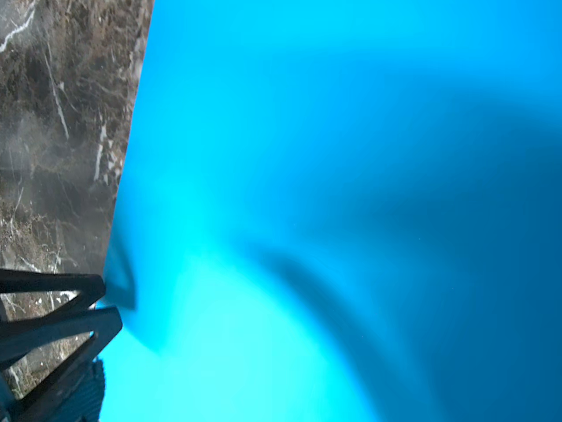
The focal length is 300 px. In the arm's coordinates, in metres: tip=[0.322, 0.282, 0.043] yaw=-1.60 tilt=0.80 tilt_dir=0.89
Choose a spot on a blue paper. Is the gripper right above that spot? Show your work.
Blue paper: pixel (386, 268)
Going straight down, the gripper lands at: (289, 338)
Error right in the image: about 0.035 m
Error up in the image: about 0.031 m
Image right, in the arm's axes = (cos(yaw), sin(yaw)) = (cos(-1.60), sin(-1.60)) = (-0.029, -1.000)
Image up, in the arm's axes = (-sin(yaw), cos(yaw)) = (1.000, -0.029)
Move = error right * image right + error up * image up = 0.035 * (-0.029, -1.000) + 0.031 * (1.000, -0.029) = (0.030, -0.036) m
New position = tip + move = (0.322, 0.282) + (0.030, -0.036) = (0.352, 0.246) m
Length of the move = sqrt(0.030^2 + (-0.036)^2) = 0.047 m
Lined up (within 0.02 m)? 0.047 >= 0.02, so no
